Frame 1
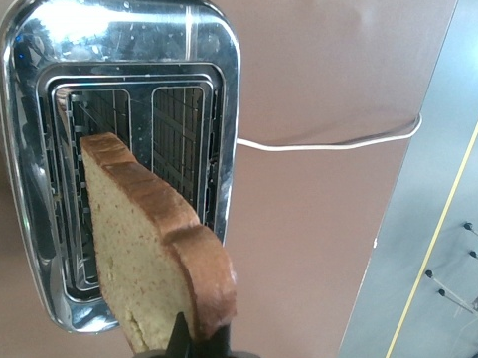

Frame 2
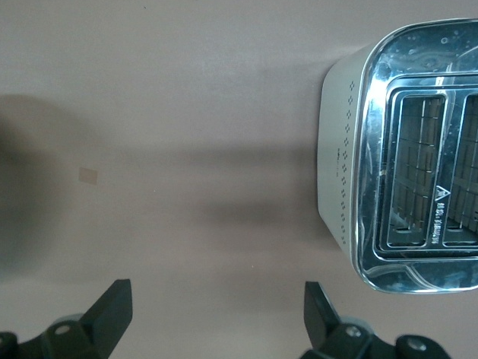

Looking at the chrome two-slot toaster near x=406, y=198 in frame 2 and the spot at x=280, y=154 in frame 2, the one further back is the spot at x=280, y=154 in frame 2.
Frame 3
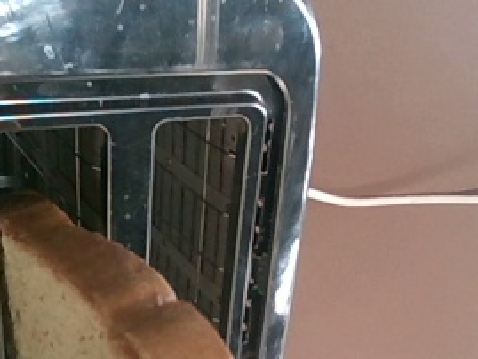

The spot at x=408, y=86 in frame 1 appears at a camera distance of 68.2cm.
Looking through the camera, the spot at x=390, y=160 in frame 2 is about 25.8cm away.
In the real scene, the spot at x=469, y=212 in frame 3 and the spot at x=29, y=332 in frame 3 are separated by 49.6cm, point to point.
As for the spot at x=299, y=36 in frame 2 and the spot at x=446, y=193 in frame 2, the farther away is the spot at x=299, y=36 in frame 2.
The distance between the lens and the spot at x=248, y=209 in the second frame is 46.6cm.
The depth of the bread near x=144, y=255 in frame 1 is 16.3cm.
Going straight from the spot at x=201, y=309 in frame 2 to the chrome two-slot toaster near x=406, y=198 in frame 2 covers 38.7cm.
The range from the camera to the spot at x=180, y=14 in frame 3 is 21.8cm.
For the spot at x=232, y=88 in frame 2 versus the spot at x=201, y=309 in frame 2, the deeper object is the spot at x=201, y=309 in frame 2.
